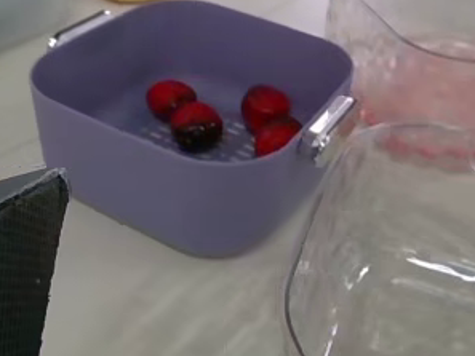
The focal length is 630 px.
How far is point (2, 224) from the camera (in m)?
0.075
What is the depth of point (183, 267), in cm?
29.0
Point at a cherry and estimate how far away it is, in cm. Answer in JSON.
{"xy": [195, 122], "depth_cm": 36.0}
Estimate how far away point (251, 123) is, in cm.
37.2
